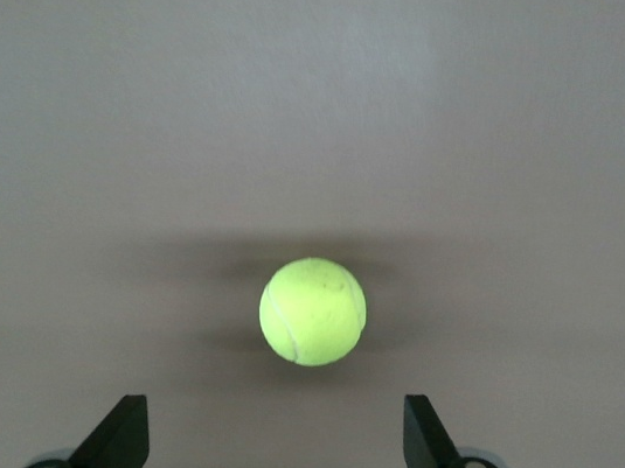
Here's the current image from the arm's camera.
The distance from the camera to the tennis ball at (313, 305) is 265 mm.
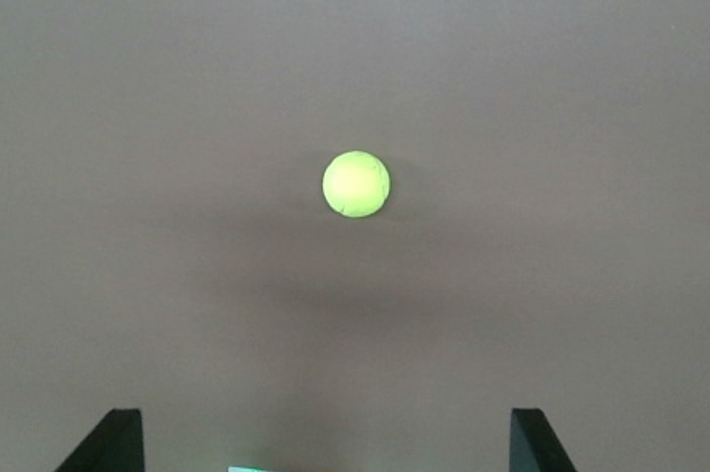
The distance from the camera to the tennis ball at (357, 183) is 603 mm.
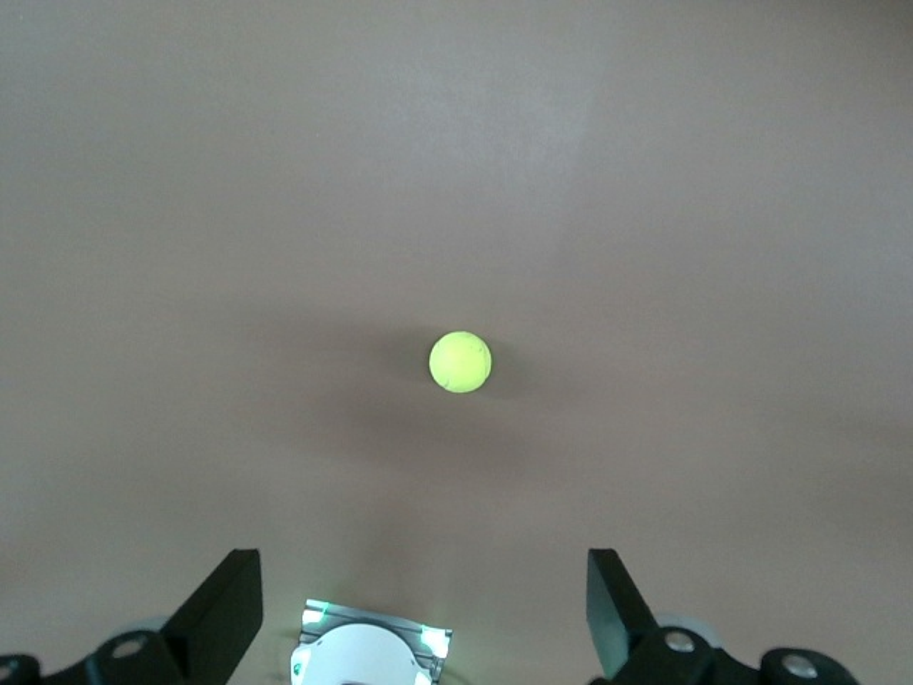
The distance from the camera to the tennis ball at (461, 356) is 578 mm.
